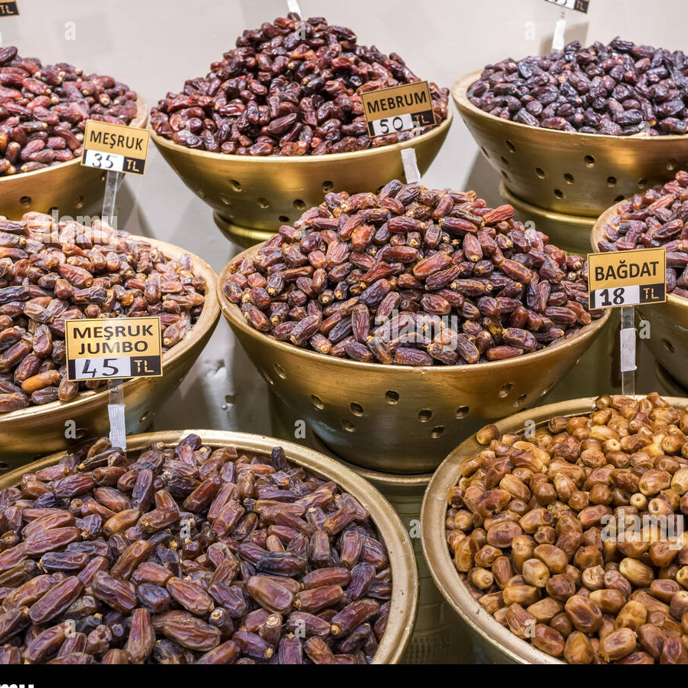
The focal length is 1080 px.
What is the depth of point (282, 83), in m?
1.350
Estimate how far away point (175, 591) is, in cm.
82.1
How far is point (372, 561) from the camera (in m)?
0.872
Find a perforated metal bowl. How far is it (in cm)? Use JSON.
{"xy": [397, 394], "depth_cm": 97.2}
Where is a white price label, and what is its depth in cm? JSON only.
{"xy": [100, 368], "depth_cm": 95.2}
